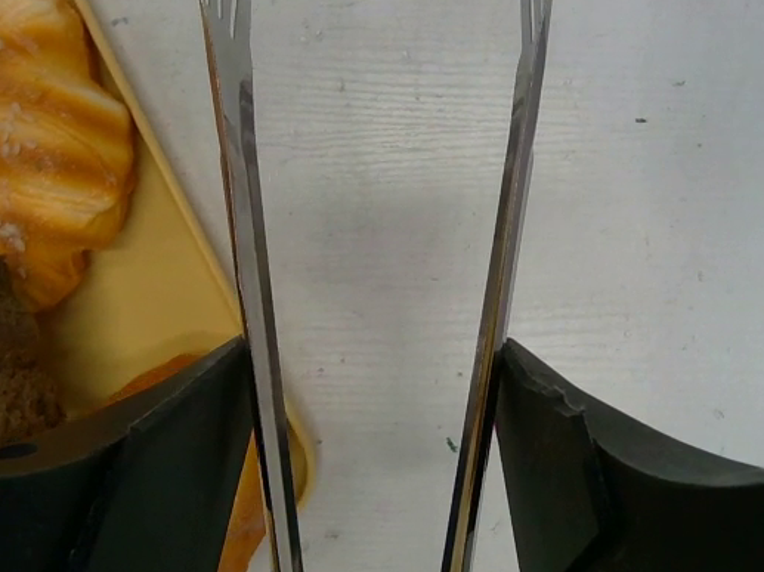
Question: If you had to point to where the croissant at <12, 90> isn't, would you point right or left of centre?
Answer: Right

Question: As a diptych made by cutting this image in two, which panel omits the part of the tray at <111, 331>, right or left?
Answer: Right

